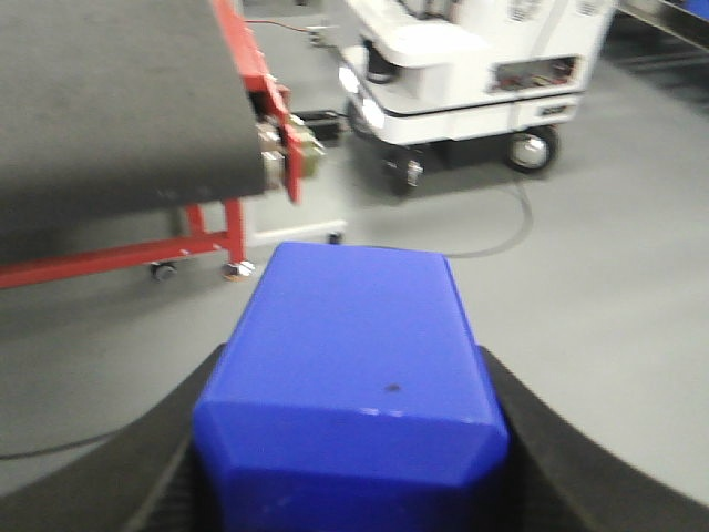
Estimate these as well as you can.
is pixel column 670, row 387 closer than 2.3 ft to the camera
A: No B: Yes
Answer: A
Could you estimate how far the conveyor located at column 111, row 100 is from the camera?
A: 4 ft B: 1 ft C: 2 ft
Answer: C
Give the depth of pixel column 42, row 307 relative to the camera.
A: 3 ft B: 5 ft C: 2 ft D: 7 ft
Answer: B
I wonder if the blue block located at column 352, row 366 is further away from the camera than pixel column 218, row 265.
A: No B: Yes
Answer: A
The conveyor located at column 111, row 100 to the blue block located at column 352, row 366, how far?
A: 2 ft B: 1 ft
Answer: A
the depth at pixel column 628, row 154?
A: 4 ft B: 7 ft
Answer: B
